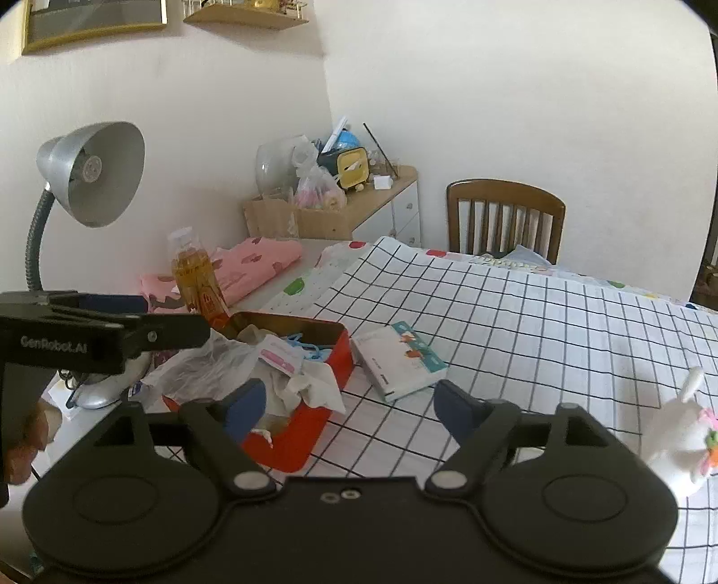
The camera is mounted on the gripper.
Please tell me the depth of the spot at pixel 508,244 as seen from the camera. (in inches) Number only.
44.2

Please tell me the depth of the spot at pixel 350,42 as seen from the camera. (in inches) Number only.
40.0

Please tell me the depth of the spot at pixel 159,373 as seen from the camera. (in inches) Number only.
14.1

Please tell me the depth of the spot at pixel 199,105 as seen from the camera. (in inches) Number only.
27.5

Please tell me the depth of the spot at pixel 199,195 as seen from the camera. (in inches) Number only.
30.7

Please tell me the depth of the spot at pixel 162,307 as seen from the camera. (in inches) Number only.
23.4

